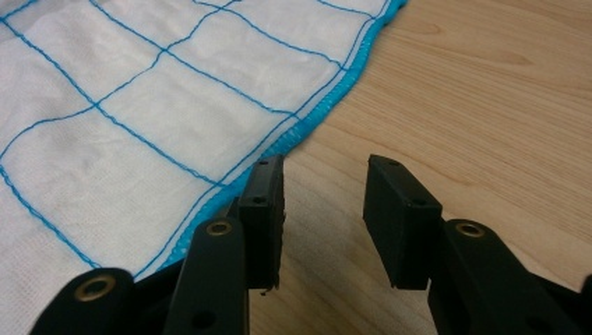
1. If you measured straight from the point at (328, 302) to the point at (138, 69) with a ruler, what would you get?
The Euclidean distance from the point at (328, 302) to the point at (138, 69) measures 14.9 centimetres.
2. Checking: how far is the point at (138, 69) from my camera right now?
Relative to the camera, the point at (138, 69) sits at a depth of 16.2 centimetres.
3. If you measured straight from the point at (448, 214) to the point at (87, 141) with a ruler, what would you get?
A string stretched from the point at (448, 214) to the point at (87, 141) would measure 15.8 centimetres.
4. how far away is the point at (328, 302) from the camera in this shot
Measured from the camera, the point at (328, 302) is 10.2 centimetres away.
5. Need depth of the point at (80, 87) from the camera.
The distance from the camera to the point at (80, 87) is 15.4 centimetres.
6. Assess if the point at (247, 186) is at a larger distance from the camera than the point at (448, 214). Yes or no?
No
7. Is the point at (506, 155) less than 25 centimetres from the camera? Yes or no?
Yes
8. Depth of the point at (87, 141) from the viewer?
The point at (87, 141) has a depth from the camera of 13.7 centimetres.
